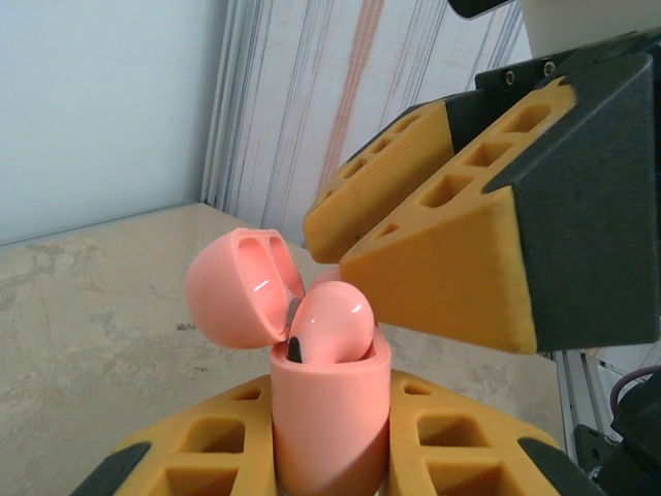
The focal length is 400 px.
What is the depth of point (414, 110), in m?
0.146
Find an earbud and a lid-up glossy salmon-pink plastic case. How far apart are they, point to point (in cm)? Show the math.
Earbud: pixel (332, 331), depth ≈ 6.8 cm
Lid-up glossy salmon-pink plastic case: pixel (328, 407), depth ≈ 6.1 cm
Gap in the image plane ≈ 1.0 cm
Depth gap = 6.8 − 6.1 = 0.7 cm
Total distance = √(gap in the image plane² + depth gap²) = √(1.0² + 0.7²) = 1.2 cm
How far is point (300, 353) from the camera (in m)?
0.066
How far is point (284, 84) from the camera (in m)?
0.769
